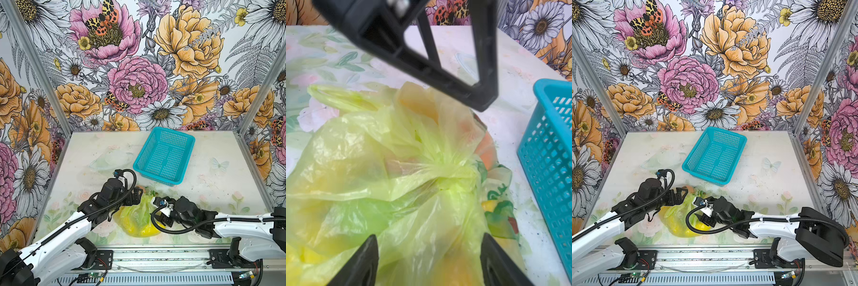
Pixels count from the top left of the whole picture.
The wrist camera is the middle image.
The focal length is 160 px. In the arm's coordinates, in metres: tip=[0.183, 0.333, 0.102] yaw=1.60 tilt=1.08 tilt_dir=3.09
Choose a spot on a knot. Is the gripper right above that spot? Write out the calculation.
Knot: at (455, 173)
Where the gripper would land: (423, 246)
Error right in the image ≈ 0.022 m
Error up in the image ≈ 0.046 m
Image right, in the arm's axes = (cos(yaw), sin(yaw)) = (cos(1.60), sin(1.60)) = (-0.029, 1.000)
Image up, in the arm's axes = (-sin(yaw), cos(yaw)) = (-1.000, -0.029)
Move = error right × image right + error up × image up = 0.022 × (-0.029, 1.000) + 0.046 × (-1.000, -0.029) = (-0.047, 0.021) m
New position = tip + move = (0.183, 0.333) + (-0.047, 0.021) = (0.136, 0.354) m
Distance to move = √((-0.047)² + 0.021²) = 0.051 m
Lined up (within 0.02 m)? 0.051 ≥ 0.02, so no
